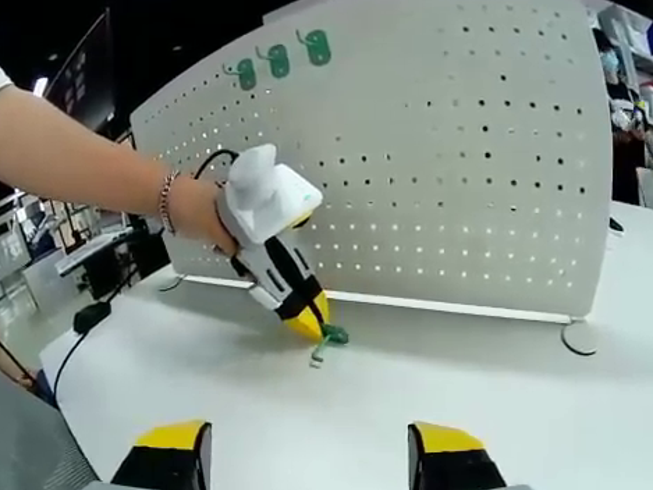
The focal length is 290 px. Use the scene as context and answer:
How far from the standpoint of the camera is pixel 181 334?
0.367m

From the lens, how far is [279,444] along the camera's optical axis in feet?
0.626

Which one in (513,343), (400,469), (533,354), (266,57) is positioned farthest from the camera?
(266,57)

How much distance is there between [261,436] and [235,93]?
0.393 meters

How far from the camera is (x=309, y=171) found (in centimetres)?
34.5

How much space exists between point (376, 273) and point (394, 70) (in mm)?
236

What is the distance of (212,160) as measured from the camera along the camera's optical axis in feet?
1.330

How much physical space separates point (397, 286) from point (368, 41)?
28.3 cm

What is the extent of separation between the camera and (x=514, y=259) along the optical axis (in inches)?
10.61

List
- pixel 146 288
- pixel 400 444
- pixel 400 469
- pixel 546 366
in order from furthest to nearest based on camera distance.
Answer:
pixel 146 288 → pixel 546 366 → pixel 400 444 → pixel 400 469

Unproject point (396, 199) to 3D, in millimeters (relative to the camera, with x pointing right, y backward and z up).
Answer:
(75, -311, 50)

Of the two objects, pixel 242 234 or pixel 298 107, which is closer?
pixel 242 234

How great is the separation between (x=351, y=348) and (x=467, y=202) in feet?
0.637

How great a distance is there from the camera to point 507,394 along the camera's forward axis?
0.195 m

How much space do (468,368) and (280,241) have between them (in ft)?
0.739

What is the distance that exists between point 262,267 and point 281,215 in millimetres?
62

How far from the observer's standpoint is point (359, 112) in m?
0.289

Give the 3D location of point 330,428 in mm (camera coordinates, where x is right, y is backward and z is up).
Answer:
(6, -203, -145)

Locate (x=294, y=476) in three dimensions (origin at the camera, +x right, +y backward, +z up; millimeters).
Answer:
(-20, -162, -164)

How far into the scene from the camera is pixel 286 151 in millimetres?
347

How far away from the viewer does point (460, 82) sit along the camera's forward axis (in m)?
0.231

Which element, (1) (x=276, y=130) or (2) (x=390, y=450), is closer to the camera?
(2) (x=390, y=450)
